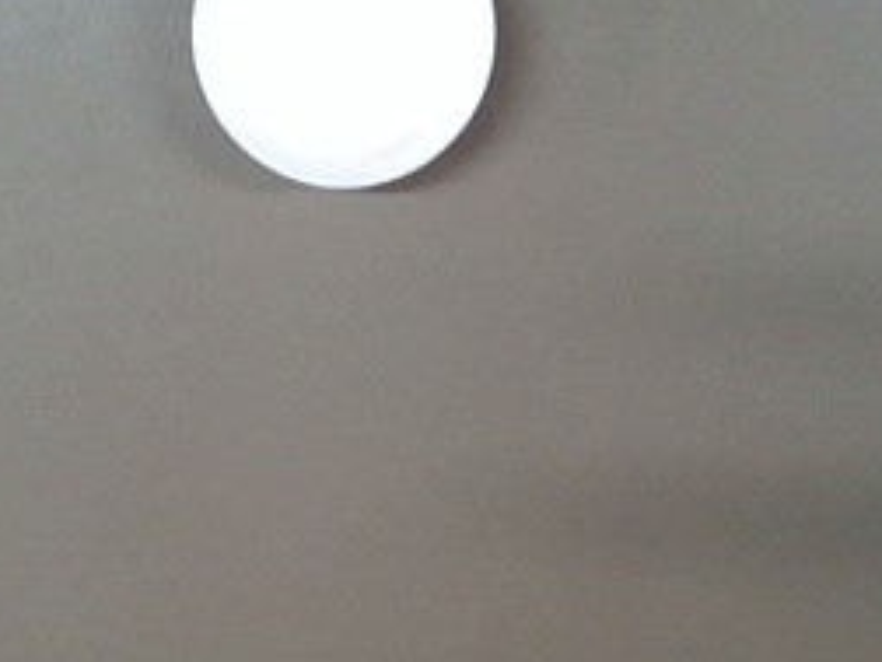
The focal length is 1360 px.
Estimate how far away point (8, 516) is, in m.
0.630
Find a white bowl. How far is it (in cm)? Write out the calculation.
Location: (341, 22)
Edges: (194, 33), (495, 33)
Size in pixels = 495 - 194 = 301 px
Real size: about 12.3 cm
Depth = focal length * real size / size in pixels = 1360 * 12.3 / 301 = 55.6 cm
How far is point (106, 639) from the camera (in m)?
0.639
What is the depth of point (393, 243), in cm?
59.4
